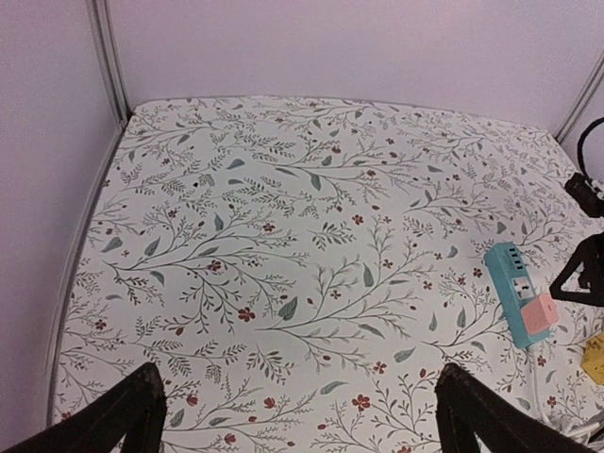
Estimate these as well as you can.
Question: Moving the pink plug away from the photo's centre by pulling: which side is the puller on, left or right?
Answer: right

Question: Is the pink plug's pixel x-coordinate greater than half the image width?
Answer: yes

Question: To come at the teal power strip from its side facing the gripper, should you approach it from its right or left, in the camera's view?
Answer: left

